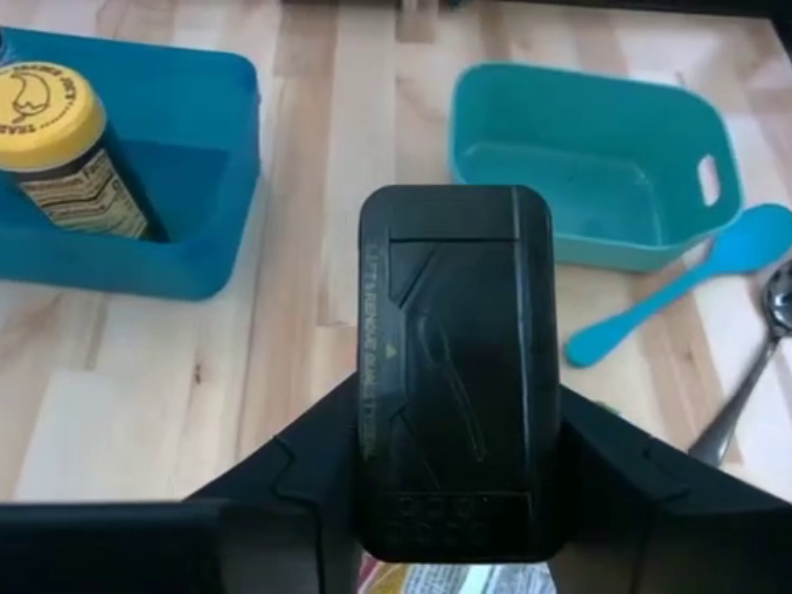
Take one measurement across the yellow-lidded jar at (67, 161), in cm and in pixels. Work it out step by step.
Real size: about 4.2 cm
Edges: (21, 191), (112, 134)
Apparent size = sqrt((112 - 21)^2 + (191 - 134)^2) = 107 px
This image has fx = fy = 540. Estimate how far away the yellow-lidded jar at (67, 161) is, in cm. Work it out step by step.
Distance from the camera = focal length * real size / apparent size = 540 * 4.2 / 107 = 21.2 cm
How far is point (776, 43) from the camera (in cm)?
43.6
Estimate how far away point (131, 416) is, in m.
0.261
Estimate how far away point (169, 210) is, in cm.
31.8
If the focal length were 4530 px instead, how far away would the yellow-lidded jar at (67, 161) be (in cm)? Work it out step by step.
Distance from the camera = focal length * real size / apparent size = 4530 * 4.2 / 107 = 177.8 cm
